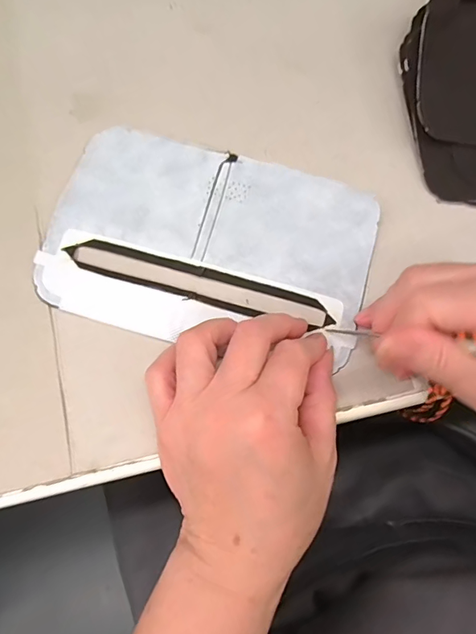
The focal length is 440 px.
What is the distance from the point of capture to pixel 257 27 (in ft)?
1.057

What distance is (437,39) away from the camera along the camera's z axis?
289mm

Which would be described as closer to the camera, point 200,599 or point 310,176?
point 200,599

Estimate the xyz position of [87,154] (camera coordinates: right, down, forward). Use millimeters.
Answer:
(-100, -108, 289)

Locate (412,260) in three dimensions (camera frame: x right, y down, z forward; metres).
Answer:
(0.110, -0.035, 0.275)

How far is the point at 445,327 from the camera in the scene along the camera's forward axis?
7.91 inches

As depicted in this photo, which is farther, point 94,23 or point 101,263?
point 94,23

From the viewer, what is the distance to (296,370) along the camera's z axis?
0.209m

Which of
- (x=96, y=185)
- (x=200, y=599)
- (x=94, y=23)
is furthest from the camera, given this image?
(x=94, y=23)

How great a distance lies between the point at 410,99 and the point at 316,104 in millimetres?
64

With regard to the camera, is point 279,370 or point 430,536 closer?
point 279,370

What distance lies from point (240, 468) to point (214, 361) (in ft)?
0.182

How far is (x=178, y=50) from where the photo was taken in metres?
0.313

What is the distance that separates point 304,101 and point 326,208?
8.6 centimetres

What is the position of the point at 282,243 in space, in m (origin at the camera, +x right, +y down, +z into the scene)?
(0.028, -0.047, 0.277)

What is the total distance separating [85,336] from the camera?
257mm

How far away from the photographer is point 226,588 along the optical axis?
0.649ft

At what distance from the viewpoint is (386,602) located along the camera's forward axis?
0.222 metres

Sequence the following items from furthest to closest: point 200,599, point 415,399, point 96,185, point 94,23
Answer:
point 94,23 → point 96,185 → point 415,399 → point 200,599

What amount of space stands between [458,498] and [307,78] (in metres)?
0.384

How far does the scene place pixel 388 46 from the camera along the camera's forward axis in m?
0.316

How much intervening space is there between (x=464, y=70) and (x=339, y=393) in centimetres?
22.7

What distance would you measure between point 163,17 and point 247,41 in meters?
0.065
